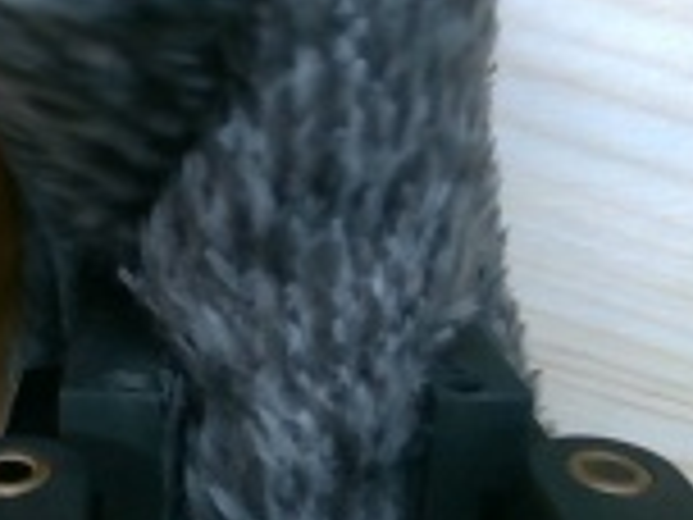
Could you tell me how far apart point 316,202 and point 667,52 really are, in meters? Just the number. 0.097
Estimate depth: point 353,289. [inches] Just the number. 3.0
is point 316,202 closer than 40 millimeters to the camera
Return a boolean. false
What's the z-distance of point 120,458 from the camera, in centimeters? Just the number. 7.4
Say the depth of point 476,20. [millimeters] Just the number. 84
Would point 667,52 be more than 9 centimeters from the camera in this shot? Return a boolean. true
